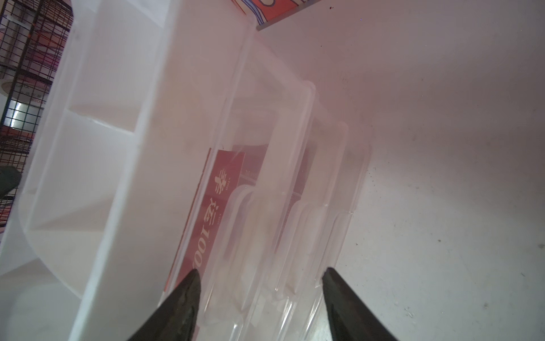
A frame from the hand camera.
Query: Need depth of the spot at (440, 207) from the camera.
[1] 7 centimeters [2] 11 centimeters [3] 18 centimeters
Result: 3
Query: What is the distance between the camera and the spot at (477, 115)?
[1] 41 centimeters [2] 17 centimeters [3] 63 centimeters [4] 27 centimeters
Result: 2
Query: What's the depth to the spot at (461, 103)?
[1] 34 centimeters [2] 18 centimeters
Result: 2
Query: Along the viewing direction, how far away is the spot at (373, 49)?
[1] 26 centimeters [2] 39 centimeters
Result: 1
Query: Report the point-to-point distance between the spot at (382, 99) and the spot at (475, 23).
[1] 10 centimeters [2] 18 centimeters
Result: 1
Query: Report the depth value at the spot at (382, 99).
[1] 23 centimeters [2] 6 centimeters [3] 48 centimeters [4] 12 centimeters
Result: 1
